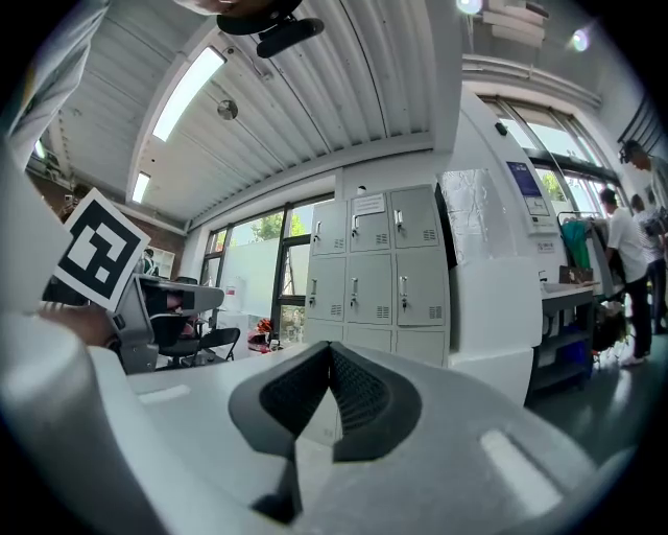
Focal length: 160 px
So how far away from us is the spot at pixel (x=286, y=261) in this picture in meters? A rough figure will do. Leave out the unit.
2.2

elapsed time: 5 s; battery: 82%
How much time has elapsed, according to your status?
5 seconds

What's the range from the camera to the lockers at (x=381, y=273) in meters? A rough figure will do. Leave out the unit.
0.9

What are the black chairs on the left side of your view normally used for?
Sitting on

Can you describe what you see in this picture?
I see my empty gripper in front of a bank of grey lockers in a bright room with large windows, with chairs and a desk on the left and people standing on the right.

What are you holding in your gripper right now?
I'm not holding anything; there is nothing between my gripper's fingers.

